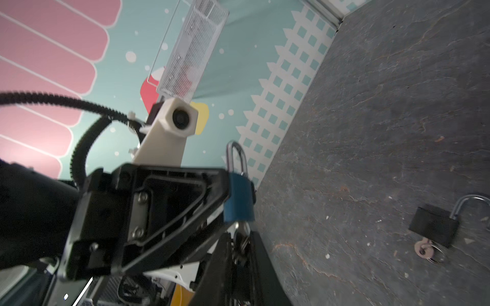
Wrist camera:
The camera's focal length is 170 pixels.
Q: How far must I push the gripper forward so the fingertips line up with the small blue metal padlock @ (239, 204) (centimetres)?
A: Measured along the approach axis, the fingertips are short of the small blue metal padlock @ (239, 204) by 0.9 cm.
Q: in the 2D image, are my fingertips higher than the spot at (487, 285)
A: Yes.
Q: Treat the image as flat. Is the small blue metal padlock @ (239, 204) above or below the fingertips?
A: The small blue metal padlock @ (239, 204) appears above the fingertips in the image.
